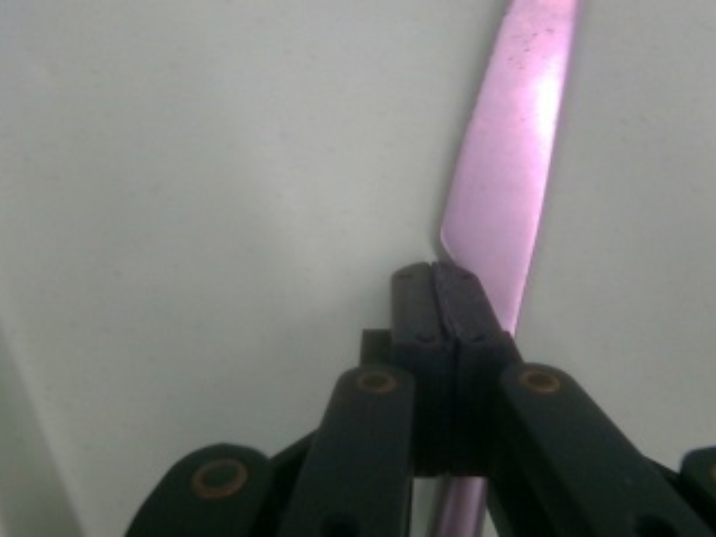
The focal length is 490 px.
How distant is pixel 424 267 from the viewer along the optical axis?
0.112 metres

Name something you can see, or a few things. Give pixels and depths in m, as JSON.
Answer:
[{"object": "blade", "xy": [511, 168], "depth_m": 0.114}]

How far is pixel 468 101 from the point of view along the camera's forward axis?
0.377 feet

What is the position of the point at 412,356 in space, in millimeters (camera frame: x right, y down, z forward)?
(9, 14, 74)

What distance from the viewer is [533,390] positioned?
0.219 feet

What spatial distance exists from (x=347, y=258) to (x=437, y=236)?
0.071 feet

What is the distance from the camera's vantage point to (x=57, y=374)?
0.117 meters

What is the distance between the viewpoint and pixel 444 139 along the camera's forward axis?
0.115 m

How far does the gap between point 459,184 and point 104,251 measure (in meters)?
0.085

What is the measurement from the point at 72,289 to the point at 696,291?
148 millimetres

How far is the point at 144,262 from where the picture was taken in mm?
117

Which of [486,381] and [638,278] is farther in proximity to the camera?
[638,278]

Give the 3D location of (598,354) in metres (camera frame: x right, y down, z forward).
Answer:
(0.057, 0.020, 0.112)

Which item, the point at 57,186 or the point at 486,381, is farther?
the point at 57,186

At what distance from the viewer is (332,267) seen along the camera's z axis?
115mm

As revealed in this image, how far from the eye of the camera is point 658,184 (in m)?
0.112

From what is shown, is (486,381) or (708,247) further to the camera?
(708,247)

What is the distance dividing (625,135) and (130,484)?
14.3cm
